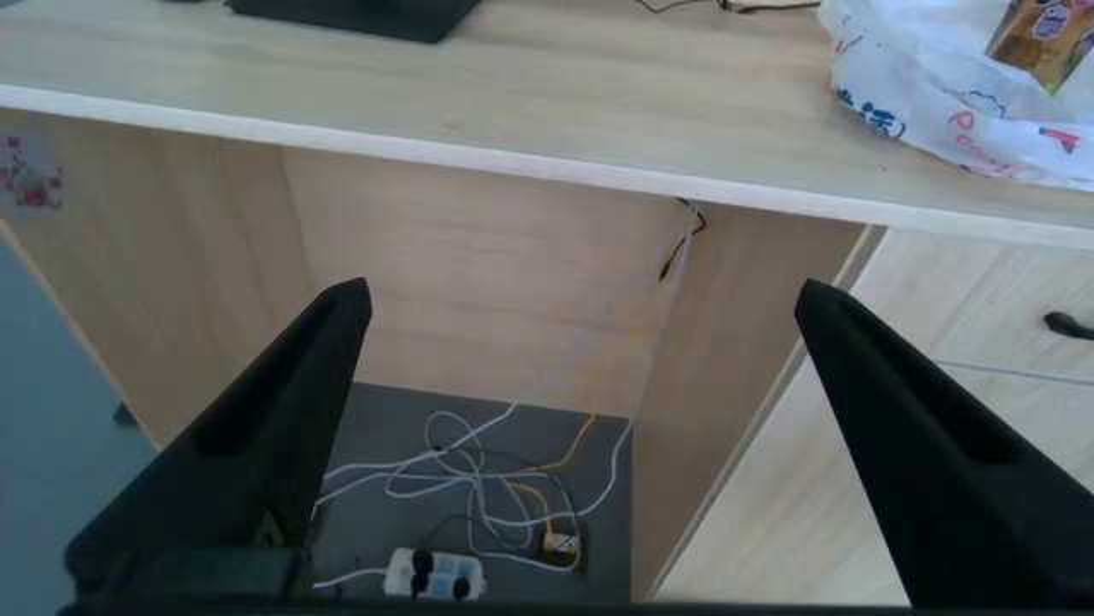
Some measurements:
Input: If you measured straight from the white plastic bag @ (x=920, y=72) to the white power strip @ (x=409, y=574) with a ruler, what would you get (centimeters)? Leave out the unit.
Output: 106.1
